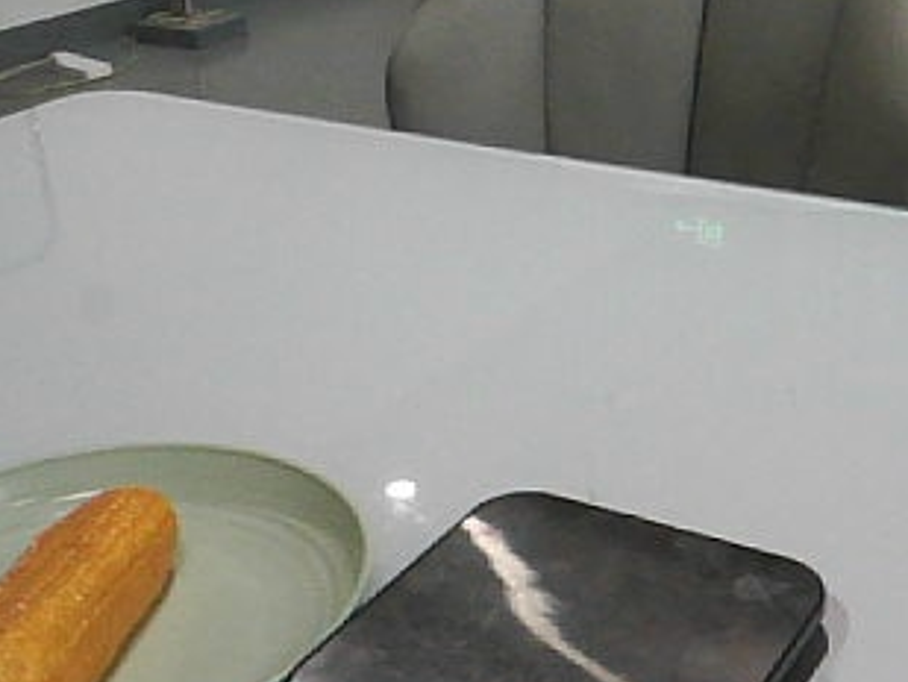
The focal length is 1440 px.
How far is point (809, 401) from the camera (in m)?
0.69
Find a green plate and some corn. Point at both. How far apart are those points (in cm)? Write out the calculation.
Green plate: pixel (274, 545), depth: about 56.7 cm
Corn: pixel (19, 668), depth: about 45.2 cm
Offset across the image: about 5.8 cm
Depth offset = 56.7 - 45.2 = 11.5 cm
Total distance = sqrt(offset across the image^2 + depth offset^2) = sqrt(5.8^2 + 11.5^2) = 12.9 cm
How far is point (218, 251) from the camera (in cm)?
85.9
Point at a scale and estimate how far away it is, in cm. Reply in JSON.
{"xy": [559, 618], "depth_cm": 47.5}
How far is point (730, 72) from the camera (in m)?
1.25
